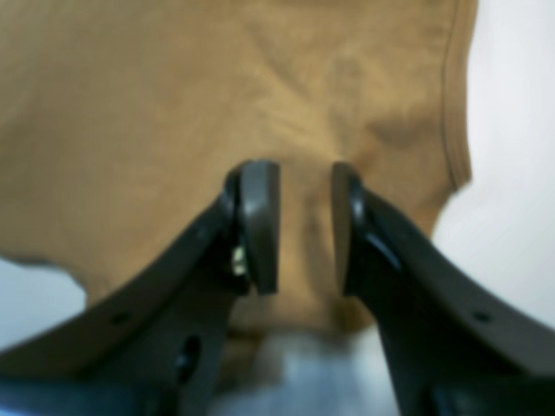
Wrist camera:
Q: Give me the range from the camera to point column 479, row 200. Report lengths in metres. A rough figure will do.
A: 0.15
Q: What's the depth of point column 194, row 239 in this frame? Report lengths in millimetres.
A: 83
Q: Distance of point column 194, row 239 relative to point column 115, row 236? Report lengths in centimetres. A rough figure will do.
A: 12
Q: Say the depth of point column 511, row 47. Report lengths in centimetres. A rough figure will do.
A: 14
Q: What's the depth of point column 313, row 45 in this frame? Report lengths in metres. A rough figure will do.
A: 0.16
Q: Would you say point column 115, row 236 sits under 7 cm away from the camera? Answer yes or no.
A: no
